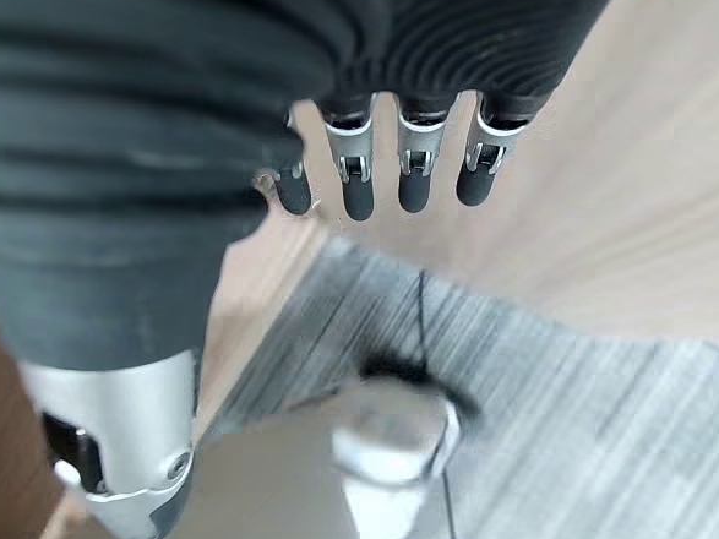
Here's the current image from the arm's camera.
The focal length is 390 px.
Q: Is it more than 60 inches from the camera to the spot at (553, 524)? Answer yes or no.
A: no
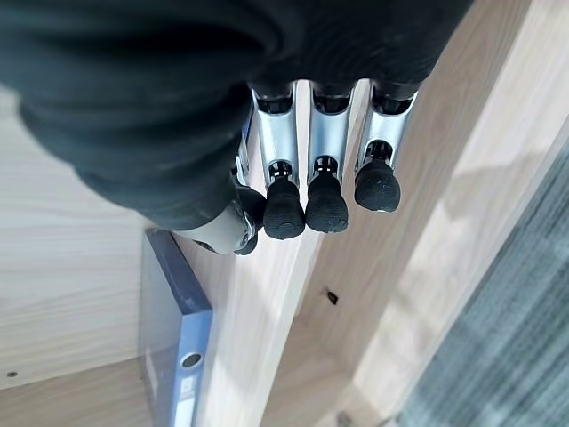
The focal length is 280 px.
Q: Is it more than 37 inches from the camera to the spot at (451, 393)? Answer yes or no.
A: no
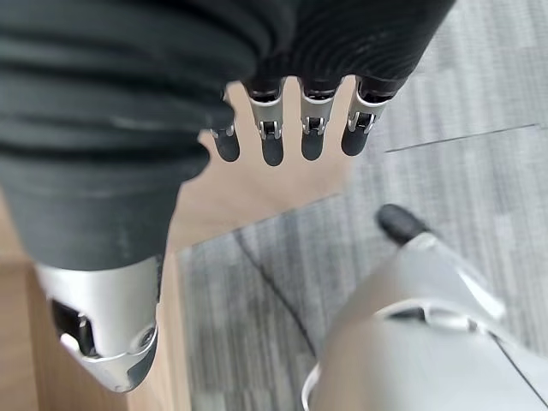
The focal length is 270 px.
Q: Is it more than 43 inches from the camera to the spot at (436, 152)? Answer yes or no.
A: no
